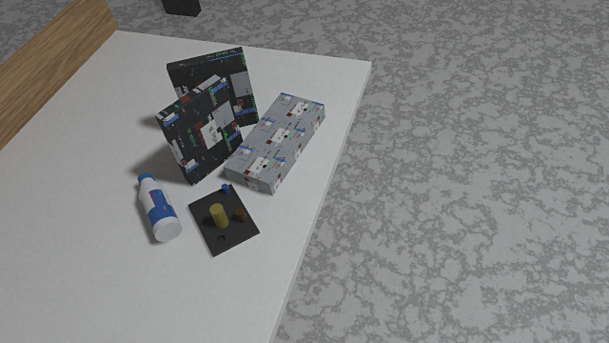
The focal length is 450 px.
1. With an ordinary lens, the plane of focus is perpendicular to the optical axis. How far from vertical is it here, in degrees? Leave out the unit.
50
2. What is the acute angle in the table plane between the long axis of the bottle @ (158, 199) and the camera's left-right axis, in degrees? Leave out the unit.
60
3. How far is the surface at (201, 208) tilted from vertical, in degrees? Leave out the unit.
90
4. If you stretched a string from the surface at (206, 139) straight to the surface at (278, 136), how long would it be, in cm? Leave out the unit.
14.6
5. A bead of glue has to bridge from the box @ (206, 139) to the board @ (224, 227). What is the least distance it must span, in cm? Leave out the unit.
4.2
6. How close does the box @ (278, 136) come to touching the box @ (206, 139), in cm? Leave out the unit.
1.6
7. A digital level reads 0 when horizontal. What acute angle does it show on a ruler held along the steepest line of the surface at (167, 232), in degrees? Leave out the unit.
90
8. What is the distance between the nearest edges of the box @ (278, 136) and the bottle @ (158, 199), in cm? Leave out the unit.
11.8
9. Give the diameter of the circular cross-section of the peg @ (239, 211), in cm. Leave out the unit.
1.7
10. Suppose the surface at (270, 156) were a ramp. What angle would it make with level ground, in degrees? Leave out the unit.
0
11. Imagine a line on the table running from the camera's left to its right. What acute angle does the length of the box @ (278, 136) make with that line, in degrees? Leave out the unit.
62
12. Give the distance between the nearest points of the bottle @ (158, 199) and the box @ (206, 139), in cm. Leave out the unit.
4.6
